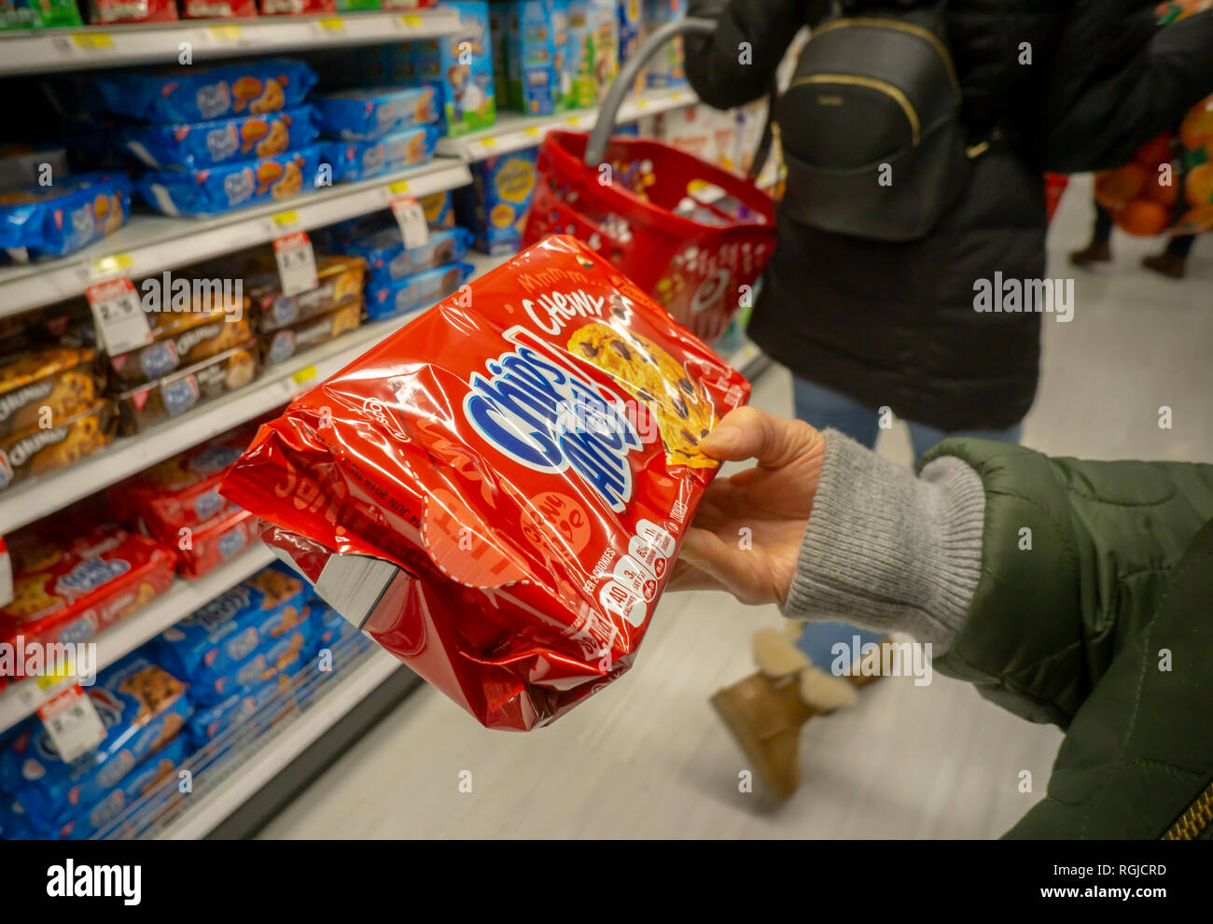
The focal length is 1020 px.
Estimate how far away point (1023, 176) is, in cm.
102.6
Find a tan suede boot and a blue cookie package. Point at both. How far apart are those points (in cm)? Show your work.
Tan suede boot: pixel (779, 708), depth ≈ 134.8 cm
Blue cookie package: pixel (202, 90), depth ≈ 113.6 cm
Gap in the image plane ≈ 100.1 cm
Depth gap = 134.8 - 113.6 = 21.2 cm
Distance = sqrt(gap in the image plane^2 + depth gap^2) = sqrt(100.1^2 + 21.2^2) = 102.3 cm
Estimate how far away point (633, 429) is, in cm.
76.9
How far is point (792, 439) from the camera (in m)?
0.862
